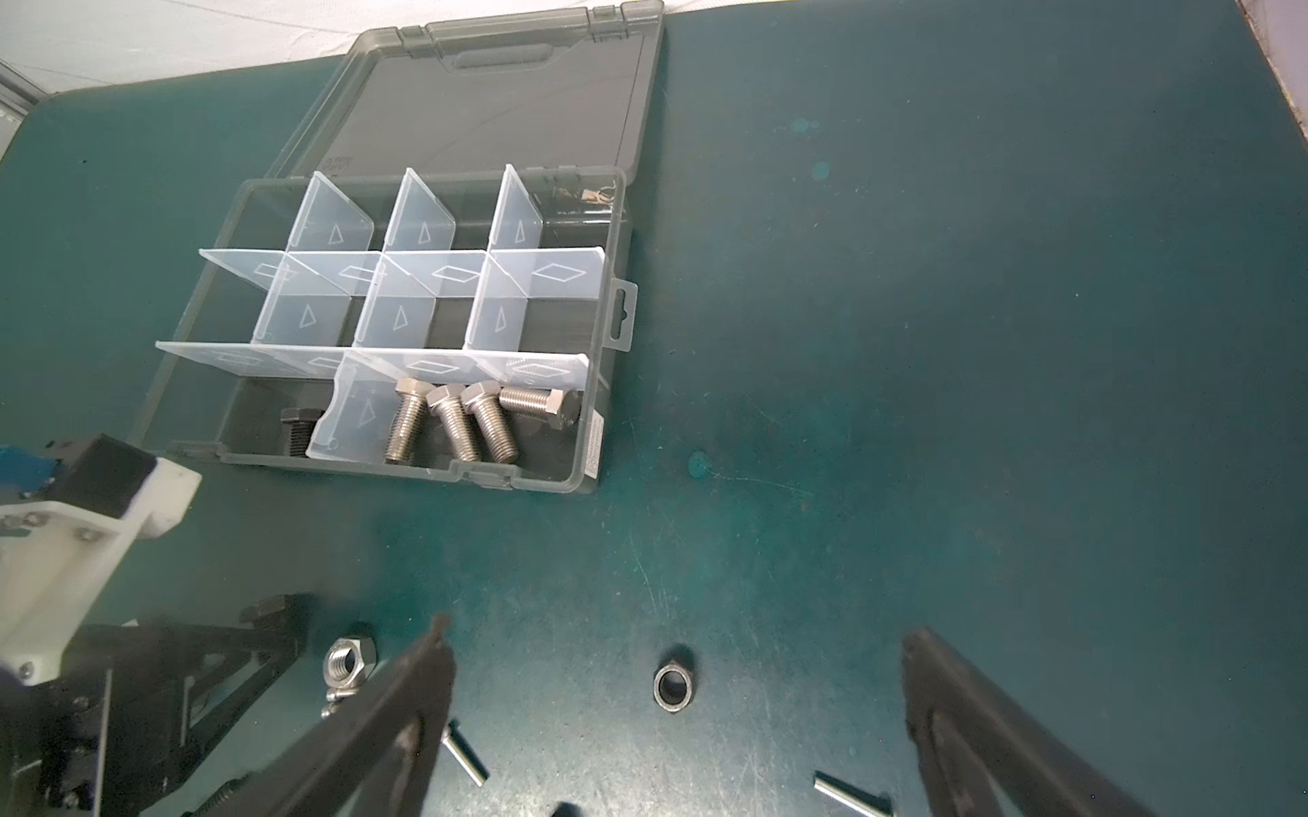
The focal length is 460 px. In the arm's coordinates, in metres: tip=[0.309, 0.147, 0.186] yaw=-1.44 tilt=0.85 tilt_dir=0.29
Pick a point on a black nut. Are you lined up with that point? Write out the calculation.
Black nut: at (676, 682)
Where the gripper would land if lowered vertically: (722, 609)
Gap right in the picture: about -0.027 m
Gap up in the picture: about -0.035 m
Picture right, in the arm's axes = (cos(yaw), sin(yaw)) = (cos(-1.44), sin(-1.44)) = (0.130, -0.991)
Picture up, in the arm's axes = (-sin(yaw), cos(yaw)) = (0.991, 0.130)
Move = gap right * picture right + gap up * picture up = -0.027 * (0.130, -0.991) + (-0.035) * (0.991, 0.130) = (-0.038, 0.022) m
New position = tip + move = (0.309, 0.147) + (-0.038, 0.022) = (0.271, 0.169) m
Length of the move = sqrt((-0.038)^2 + 0.022^2) = 0.044 m
Lined up (within 0.02 m)? 0.044 >= 0.02, so no
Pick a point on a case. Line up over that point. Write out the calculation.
Case: at (611, 233)
Where the gripper would land if lowered vertically: (722, 609)
Gap right in the picture: about -0.058 m
Gap up in the picture: about 0.207 m
Picture right, in the arm's axes = (cos(yaw), sin(yaw)) = (cos(-1.44), sin(-1.44)) = (0.130, -0.991)
Picture up, in the arm's axes = (-sin(yaw), cos(yaw)) = (0.991, 0.130)
Move = gap right * picture right + gap up * picture up = -0.058 * (0.130, -0.991) + 0.207 * (0.991, 0.130) = (0.198, 0.084) m
New position = tip + move = (0.309, 0.147) + (0.198, 0.084) = (0.507, 0.231) m
Length of the move = sqrt(0.198^2 + 0.084^2) = 0.215 m
Lined up to begin with (within 0.02 m)? 0.215 >= 0.02, so no
